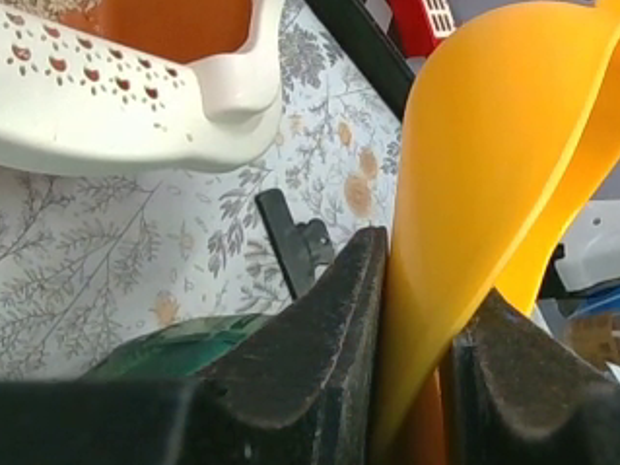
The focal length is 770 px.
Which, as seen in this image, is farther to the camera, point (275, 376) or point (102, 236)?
point (102, 236)

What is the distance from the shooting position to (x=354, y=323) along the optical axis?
97mm

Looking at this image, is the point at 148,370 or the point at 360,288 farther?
the point at 148,370

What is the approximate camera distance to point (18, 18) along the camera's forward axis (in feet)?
1.022

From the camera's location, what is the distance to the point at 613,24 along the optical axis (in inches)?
5.48

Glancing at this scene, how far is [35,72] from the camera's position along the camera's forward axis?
0.305m

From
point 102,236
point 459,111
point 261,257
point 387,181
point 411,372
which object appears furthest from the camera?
point 387,181

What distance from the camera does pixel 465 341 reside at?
9.1 cm

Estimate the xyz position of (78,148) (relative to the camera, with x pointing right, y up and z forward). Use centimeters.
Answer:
(-9.0, 3.4, 31.5)

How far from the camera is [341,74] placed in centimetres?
69.0

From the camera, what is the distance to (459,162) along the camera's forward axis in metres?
0.123

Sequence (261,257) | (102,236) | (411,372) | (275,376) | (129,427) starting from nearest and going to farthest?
(129,427)
(275,376)
(411,372)
(102,236)
(261,257)

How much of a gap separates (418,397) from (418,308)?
0.041ft

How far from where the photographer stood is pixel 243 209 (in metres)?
0.553

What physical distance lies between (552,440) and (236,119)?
13.90 inches

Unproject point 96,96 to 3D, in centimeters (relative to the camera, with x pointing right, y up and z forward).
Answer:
(-8.8, 5.7, 32.6)

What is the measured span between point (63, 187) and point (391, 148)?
36.5 centimetres

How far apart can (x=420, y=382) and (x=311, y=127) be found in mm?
541

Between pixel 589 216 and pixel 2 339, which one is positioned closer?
pixel 2 339

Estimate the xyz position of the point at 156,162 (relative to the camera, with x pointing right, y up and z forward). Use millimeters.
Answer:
(-67, 32, 352)

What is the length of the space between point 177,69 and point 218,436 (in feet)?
1.148

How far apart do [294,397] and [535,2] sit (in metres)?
0.105

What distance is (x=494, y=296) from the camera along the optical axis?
0.105 meters
